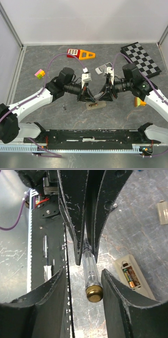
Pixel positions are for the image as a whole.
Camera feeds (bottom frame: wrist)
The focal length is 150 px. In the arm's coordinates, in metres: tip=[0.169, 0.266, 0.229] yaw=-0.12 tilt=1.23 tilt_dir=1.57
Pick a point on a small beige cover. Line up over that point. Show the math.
Small beige cover: at (164, 212)
Going straight down, the gripper lands at: (114, 290)
Offset right in the picture ≈ 0.129 m
Offset up in the picture ≈ 0.176 m
Picture right, in the arm's axes = (cos(yaw), sin(yaw)) = (cos(-0.12), sin(-0.12)) = (0.993, -0.120)
Picture up, in the arm's axes = (-sin(yaw), cos(yaw)) = (0.120, 0.993)
Move = offset right × picture right + offset up × picture up = 0.129 × (0.993, -0.120) + 0.176 × (0.120, 0.993) = (0.149, 0.159) m
Target = tip + move = (0.169, 0.266) + (0.149, 0.159) = (0.318, 0.425) m
Length of the move = √(0.149² + 0.159²) = 0.218 m
Lined up already (within 0.02 m)? 0.218 ≥ 0.02, so no
